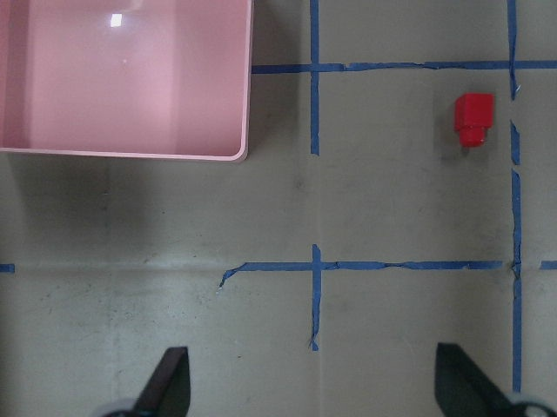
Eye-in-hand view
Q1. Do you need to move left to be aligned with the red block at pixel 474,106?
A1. No

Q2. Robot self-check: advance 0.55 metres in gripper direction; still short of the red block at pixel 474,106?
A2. No

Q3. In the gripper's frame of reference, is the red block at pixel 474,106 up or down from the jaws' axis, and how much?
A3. Up: 0.139 metres

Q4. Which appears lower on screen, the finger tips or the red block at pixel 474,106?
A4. The finger tips

